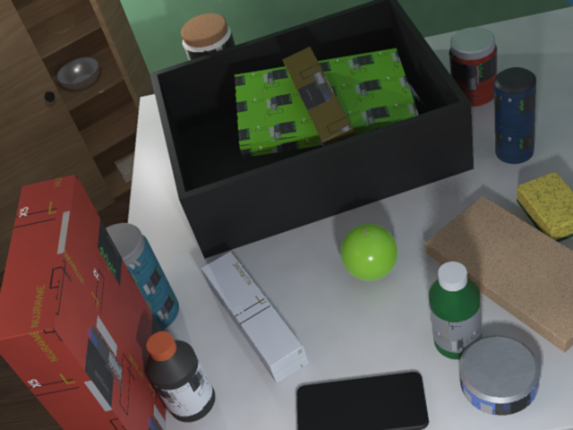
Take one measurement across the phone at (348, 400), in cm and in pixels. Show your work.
Actual span ≈ 14.7 cm
Edges: (296, 400), (425, 400)
Span in the image = 425 - 296 = 129 px
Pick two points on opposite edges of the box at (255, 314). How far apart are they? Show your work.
Actual span ≈ 4.8 cm
Edges: (238, 327), (270, 304)
Span in the image = √((270 - 238)² + (327 - 304)²) = 39 px
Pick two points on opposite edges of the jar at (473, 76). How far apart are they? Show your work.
Actual span ≈ 11.6 cm
Edges: (473, 27), (473, 106)
Span in the image = 106 - 27 = 79 px
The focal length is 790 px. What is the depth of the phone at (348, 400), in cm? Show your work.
Depth = focal length · actual span / span in the image = 790 · 14.7 / 129 = 90.0 cm
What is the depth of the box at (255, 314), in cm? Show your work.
Depth = focal length · actual span / span in the image = 790 · 4.8 / 39 = 97.2 cm
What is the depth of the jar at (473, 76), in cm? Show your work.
Depth = focal length · actual span / span in the image = 790 · 11.6 / 79 = 116.0 cm
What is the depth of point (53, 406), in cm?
75.3
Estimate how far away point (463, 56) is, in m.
1.139
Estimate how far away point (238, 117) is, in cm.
111.6
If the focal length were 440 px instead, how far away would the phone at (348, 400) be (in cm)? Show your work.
Depth = focal length · actual span / span in the image = 440 · 14.7 / 129 = 50.1 cm
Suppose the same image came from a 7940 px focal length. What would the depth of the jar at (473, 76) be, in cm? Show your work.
Depth = focal length · actual span / span in the image = 7940 · 11.6 / 79 = 1165.9 cm
